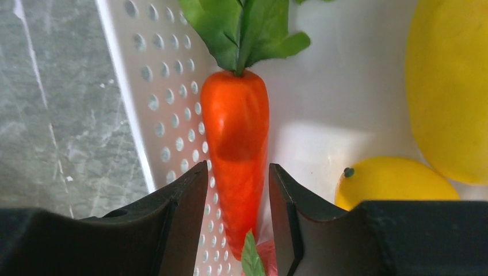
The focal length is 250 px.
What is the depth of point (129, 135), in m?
0.23
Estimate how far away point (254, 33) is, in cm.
13.6
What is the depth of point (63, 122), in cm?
24.2
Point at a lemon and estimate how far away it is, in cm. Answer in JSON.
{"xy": [385, 177], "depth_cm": 13.8}
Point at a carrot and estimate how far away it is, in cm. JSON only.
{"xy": [239, 26], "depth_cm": 13.1}
